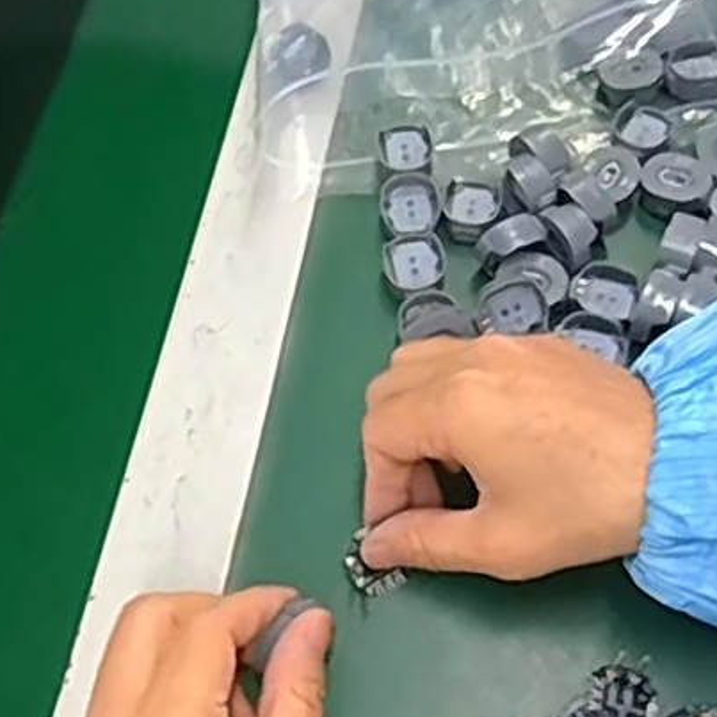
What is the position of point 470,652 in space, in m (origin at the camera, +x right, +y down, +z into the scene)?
(0.040, 0.104, 0.376)

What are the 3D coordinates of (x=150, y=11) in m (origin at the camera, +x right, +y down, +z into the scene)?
(-0.103, -0.172, 0.527)

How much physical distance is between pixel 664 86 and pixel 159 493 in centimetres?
28.2

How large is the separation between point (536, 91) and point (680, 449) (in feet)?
0.748

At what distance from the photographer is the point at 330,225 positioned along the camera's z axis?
17.74 inches

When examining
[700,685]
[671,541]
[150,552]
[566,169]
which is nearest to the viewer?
[671,541]

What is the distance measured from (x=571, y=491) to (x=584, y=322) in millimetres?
112

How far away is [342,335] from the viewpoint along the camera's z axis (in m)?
0.433

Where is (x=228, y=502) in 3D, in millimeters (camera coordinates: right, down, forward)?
(-49, 54, 405)

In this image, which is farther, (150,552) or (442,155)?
(442,155)

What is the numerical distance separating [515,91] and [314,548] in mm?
228

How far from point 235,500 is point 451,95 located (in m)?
0.212

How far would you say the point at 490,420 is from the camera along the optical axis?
1.076 feet

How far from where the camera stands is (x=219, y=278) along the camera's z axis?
0.448 m

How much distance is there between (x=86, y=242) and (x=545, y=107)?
216mm

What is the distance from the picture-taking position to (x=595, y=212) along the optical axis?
42.5cm

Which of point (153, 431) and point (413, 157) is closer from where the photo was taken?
point (153, 431)

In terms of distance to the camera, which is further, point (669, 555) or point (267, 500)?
point (267, 500)

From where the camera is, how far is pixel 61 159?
48.8cm

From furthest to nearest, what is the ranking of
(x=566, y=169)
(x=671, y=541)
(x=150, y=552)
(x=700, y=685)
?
(x=566, y=169) → (x=150, y=552) → (x=700, y=685) → (x=671, y=541)

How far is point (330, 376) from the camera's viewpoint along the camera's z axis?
1.402 feet

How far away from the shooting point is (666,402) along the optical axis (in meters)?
0.326

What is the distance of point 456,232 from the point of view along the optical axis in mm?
443
